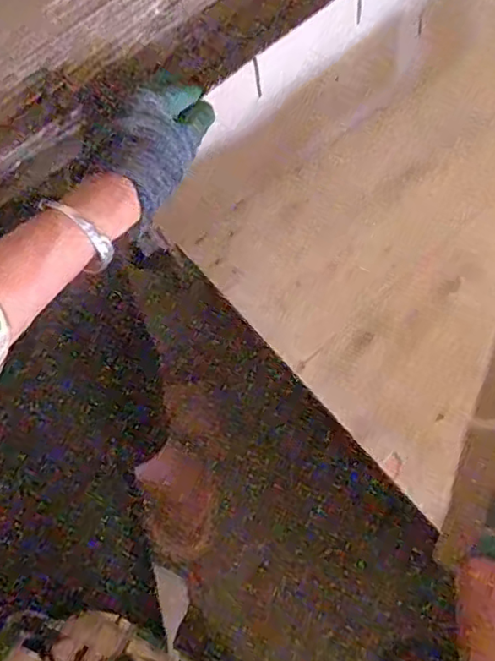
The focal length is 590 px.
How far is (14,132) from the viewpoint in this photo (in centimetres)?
47.3

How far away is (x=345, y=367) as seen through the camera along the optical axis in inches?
23.98

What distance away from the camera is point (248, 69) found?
495 millimetres

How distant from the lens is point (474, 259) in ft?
2.04

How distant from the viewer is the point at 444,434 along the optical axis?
1.867ft

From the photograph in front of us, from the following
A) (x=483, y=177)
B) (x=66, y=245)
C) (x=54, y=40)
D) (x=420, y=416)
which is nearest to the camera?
(x=66, y=245)

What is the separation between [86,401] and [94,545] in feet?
0.34

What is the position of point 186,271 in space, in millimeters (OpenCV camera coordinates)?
(-54, -53, 524)

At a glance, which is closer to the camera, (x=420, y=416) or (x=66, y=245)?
(x=66, y=245)

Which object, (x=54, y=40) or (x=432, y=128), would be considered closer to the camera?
(x=54, y=40)

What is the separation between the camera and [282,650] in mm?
444

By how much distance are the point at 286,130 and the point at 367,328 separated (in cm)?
22.2

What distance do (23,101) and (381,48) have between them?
37.5 cm

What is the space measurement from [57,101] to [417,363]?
1.357 feet

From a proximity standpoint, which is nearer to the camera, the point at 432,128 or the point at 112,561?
the point at 112,561

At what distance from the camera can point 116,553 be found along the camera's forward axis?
461 millimetres

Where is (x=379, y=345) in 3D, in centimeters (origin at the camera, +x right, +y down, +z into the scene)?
(13.5, 1.4, 61.2)

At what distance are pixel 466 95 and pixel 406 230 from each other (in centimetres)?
19.2

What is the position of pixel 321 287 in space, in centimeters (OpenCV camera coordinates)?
(7.9, -4.7, 63.7)

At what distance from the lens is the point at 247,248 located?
2.079 feet

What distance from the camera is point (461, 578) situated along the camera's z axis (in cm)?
42.6

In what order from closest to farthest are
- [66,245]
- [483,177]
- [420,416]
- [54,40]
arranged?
[66,245]
[54,40]
[420,416]
[483,177]

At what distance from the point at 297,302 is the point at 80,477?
0.933ft
